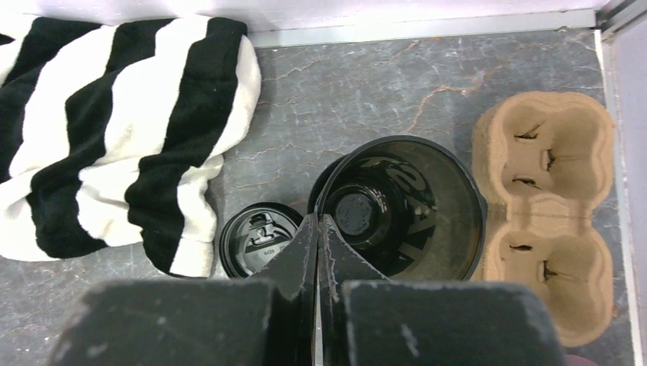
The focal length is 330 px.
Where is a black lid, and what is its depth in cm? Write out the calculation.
Position in the image: (259, 232)
Edges: (222, 265), (287, 206)
Size in the image = sqrt((287 - 222)^2 + (265 - 206)^2) = 88 px
Real size: about 9.0 cm
Depth = focal length * real size / size in the image = 330 * 9.0 / 88 = 33.8 cm
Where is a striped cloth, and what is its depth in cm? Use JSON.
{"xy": [129, 97], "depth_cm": 31.2}
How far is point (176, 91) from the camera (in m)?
0.319
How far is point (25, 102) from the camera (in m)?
0.338
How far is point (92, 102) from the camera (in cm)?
31.7
